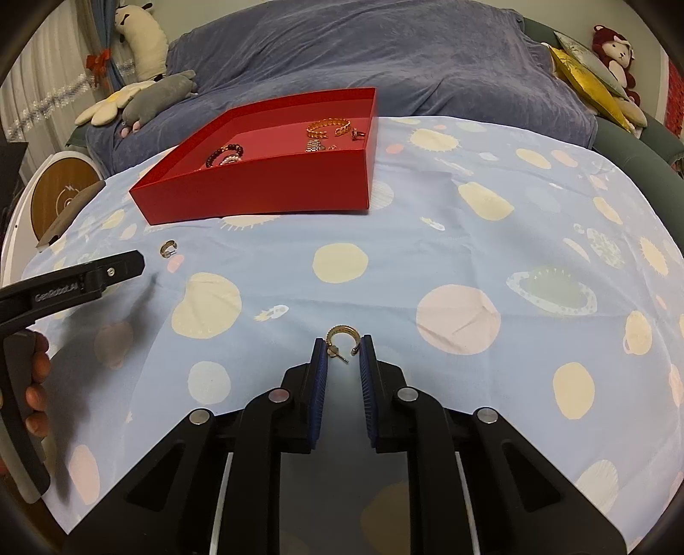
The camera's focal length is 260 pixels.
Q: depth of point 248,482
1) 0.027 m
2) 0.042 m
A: 2
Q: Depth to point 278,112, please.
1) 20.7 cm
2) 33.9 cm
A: 2
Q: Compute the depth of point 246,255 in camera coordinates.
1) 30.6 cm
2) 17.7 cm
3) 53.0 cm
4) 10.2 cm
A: 2
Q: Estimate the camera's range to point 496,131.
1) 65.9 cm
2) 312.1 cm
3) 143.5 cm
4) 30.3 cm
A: 4
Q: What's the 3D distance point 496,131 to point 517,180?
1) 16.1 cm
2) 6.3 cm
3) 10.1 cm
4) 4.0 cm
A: 1
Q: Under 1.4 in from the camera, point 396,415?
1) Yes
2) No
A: 2
